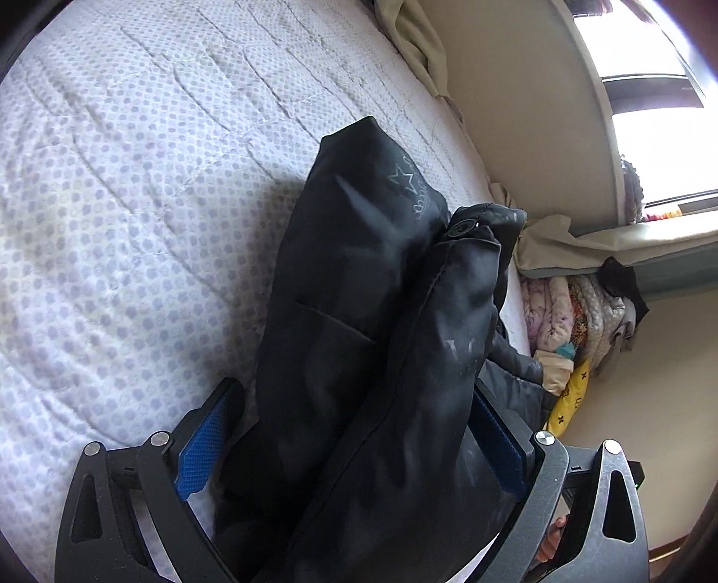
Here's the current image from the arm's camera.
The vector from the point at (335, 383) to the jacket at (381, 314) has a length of 28 mm.
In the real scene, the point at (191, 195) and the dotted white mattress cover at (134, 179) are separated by 29 mm, point to point.
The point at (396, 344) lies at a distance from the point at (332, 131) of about 181 mm.
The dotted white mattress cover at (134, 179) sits 78 mm from the camera.
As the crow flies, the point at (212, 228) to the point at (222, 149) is 46 mm.
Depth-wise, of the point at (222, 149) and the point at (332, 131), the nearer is the point at (222, 149).
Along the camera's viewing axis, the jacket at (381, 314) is 94 mm out.
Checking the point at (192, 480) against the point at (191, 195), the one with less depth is the point at (192, 480).
